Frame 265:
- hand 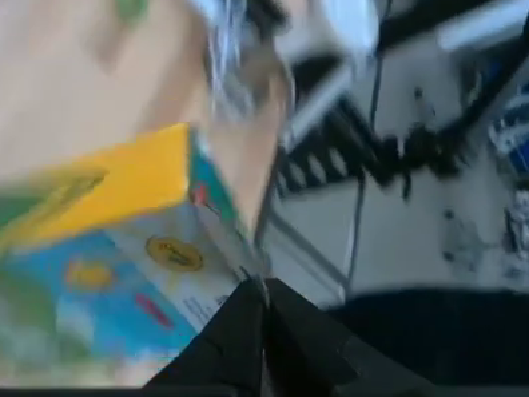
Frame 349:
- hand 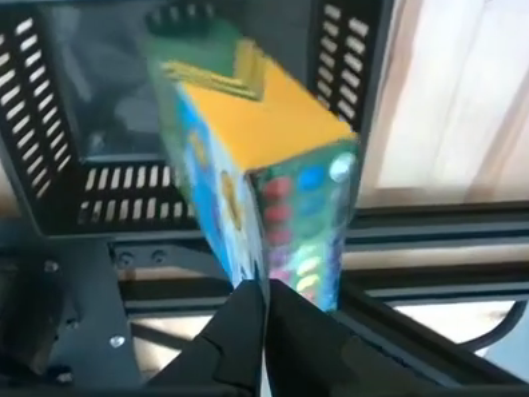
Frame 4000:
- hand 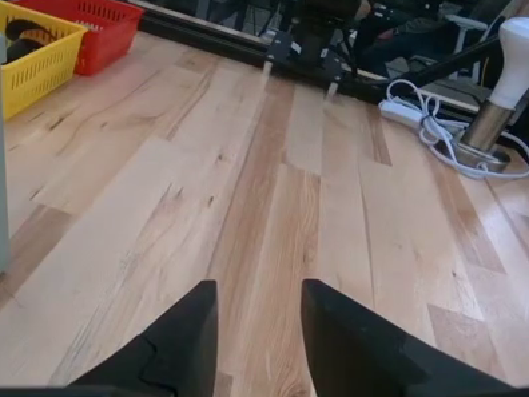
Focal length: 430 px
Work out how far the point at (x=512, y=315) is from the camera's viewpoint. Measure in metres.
0.357
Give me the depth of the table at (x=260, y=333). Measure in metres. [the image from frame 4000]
0.265
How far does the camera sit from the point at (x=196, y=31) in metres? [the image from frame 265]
0.511
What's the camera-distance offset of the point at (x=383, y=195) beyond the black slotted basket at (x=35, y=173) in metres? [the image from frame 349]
0.087
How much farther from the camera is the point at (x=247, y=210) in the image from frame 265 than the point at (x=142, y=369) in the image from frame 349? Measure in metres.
0.164
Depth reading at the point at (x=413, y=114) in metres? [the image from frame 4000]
0.647
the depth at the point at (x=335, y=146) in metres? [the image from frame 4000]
0.534
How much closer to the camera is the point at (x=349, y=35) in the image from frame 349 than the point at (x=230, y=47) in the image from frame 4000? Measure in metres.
0.520
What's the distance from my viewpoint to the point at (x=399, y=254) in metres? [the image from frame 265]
2.891
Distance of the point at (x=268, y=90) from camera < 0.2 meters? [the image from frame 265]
no
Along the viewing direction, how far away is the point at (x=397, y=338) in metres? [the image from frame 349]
0.203
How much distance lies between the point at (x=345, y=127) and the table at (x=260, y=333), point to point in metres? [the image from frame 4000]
0.389
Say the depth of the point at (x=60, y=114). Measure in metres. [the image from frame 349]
0.211
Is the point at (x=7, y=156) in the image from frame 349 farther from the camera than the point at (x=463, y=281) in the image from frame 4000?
no
